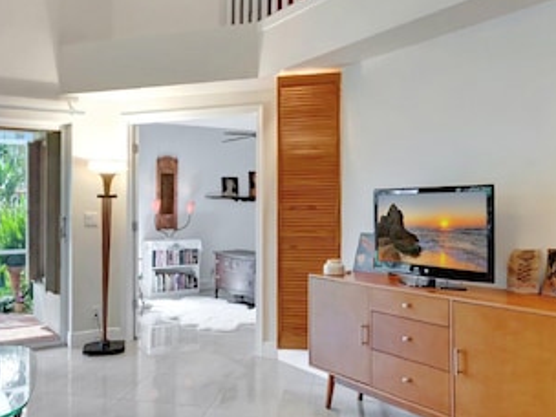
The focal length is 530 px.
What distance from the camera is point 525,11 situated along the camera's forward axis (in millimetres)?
3238

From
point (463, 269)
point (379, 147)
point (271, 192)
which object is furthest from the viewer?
point (271, 192)

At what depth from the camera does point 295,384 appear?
427cm

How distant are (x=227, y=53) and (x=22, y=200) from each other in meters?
2.82

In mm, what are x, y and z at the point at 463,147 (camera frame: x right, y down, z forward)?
(1170, -399, 3596)

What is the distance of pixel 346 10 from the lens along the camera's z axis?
3571 mm

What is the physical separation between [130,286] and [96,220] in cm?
78

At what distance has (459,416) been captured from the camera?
303 cm

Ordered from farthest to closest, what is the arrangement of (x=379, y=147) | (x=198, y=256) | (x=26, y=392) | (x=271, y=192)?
(x=198, y=256), (x=271, y=192), (x=379, y=147), (x=26, y=392)

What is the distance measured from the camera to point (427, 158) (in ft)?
12.5

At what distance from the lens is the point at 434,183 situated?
3.76 metres

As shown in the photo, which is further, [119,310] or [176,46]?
[119,310]

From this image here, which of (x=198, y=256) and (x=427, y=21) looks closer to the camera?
(x=427, y=21)

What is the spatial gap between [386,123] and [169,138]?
4448 mm

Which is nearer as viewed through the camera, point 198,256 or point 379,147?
point 379,147

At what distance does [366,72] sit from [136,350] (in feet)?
10.8

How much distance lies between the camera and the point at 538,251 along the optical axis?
3223 mm

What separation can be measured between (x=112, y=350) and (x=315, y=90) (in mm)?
2998

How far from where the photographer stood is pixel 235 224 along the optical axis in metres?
8.47

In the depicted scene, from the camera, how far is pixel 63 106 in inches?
193

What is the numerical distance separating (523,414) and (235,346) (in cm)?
298

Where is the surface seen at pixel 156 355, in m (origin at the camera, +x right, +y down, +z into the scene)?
(-1.15, 1.37, 4.91)

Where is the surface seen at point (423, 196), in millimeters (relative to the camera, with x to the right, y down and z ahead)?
(879, -78, 3441)
